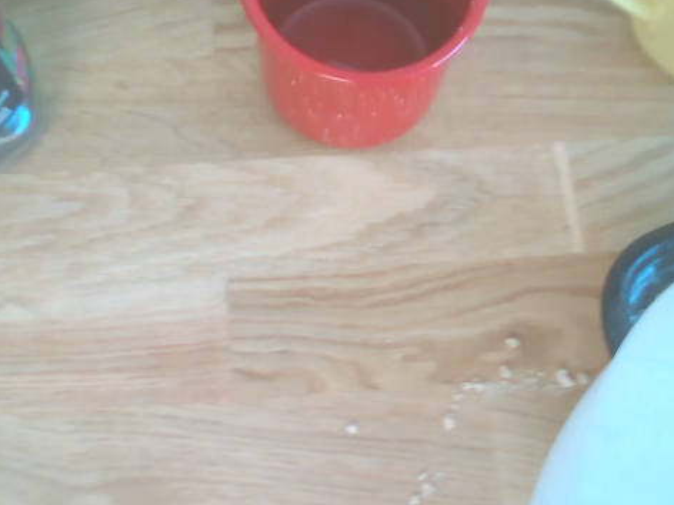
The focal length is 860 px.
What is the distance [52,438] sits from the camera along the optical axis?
1.057ft

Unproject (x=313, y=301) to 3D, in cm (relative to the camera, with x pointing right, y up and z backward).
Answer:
(-0.9, -1.9, -34.0)

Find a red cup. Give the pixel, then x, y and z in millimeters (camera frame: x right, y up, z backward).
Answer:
(360, 10), at (10, 104, -370)

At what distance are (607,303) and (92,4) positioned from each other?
9.58 inches

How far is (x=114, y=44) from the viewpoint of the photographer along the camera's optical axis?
36.5cm

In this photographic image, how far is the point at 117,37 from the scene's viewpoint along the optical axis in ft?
1.199

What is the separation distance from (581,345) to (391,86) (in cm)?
13.0

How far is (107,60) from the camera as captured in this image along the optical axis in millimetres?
363

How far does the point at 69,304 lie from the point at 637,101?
24.8 cm

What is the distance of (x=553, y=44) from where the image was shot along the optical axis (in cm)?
37.5

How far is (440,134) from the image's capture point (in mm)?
361

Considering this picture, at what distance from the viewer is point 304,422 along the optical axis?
32.8 cm

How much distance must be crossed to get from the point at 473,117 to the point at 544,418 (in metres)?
0.125

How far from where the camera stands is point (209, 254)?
0.343 meters

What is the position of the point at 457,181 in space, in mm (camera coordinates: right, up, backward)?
(50, 29, -356)
